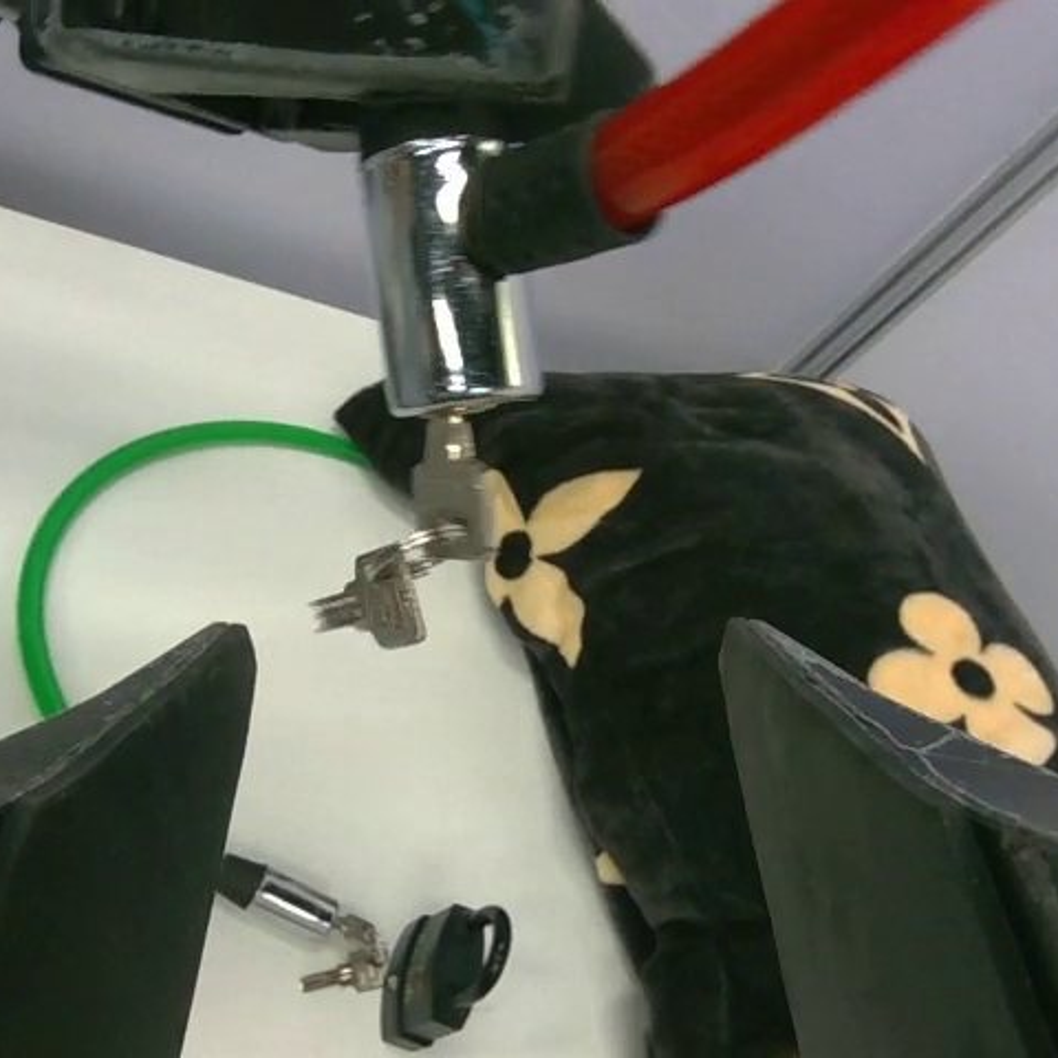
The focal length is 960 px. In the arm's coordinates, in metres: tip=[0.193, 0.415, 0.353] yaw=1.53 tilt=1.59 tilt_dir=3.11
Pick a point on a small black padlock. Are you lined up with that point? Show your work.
Small black padlock: at (446, 964)
Going straight down, the gripper lands: below the picture
Gap right in the picture ≈ 0.142 m
Gap up in the picture ≈ 0.045 m
Picture right, in the arm's axes = (cos(yaw), sin(yaw)) = (cos(1.53), sin(1.53)) = (0.041, 0.999)
Picture up, in the arm's axes = (-sin(yaw), cos(yaw)) = (-0.999, 0.041)
Move = gap right * picture right + gap up * picture up = 0.142 * (0.041, 0.999) + 0.045 * (-0.999, 0.041) = (-0.039, 0.144) m
Target = tip + move = (0.193, 0.415) + (-0.039, 0.144) = (0.154, 0.559) m
Length of the move = sqrt((-0.039)^2 + 0.144^2) = 0.149 m
Lined up (within 0.02 m)? 0.149 >= 0.02, so no
